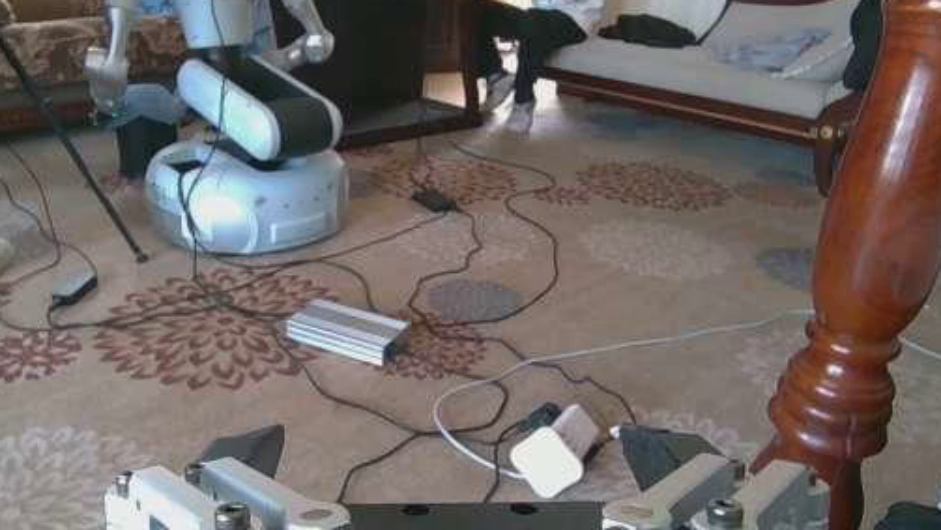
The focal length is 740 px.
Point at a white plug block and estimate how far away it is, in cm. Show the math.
Location: (550, 456)
Opposite edges: (542, 427), (580, 479)
Span in pixels = √((580 - 542)² + (479 - 427)²) = 64 px
Physical span ≈ 10.5 cm
Depth = focal length · physical span / span in pixels = 740 · 10.5 / 64 = 121.4 cm
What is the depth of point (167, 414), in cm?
140.1
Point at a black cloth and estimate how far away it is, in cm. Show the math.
Location: (543, 30)
Opposite edges: (482, 8), (544, 62)
Span in pixels = √((544 - 482)² + (62 - 8)²) = 82 px
Physical span ≈ 40.0 cm
Depth = focal length · physical span / span in pixels = 740 · 40.0 / 82 = 361.0 cm
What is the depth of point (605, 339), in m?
1.732
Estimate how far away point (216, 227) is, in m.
2.001
